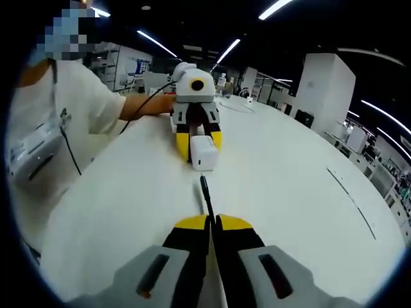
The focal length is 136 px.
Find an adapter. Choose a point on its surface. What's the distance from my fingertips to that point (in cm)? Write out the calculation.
Where the fingertips would meet: at (223, 212), depth ≈ 12.8 cm
Adapter: at (203, 154), depth ≈ 18.6 cm
Forward = object depth − fingertip depth = 18.6 − 12.8 = 5.8 cm
Right of the fingertips ≈ -2.3 cm
Down from the fingertips ≈ -5.8 cm
Straight-line distance = √(forward² + right² + down²) = √(5.8² + (-2.3)² + (-5.8)²) = 8.5 cm
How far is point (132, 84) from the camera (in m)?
4.32
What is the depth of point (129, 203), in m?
0.12
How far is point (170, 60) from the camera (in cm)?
502.0
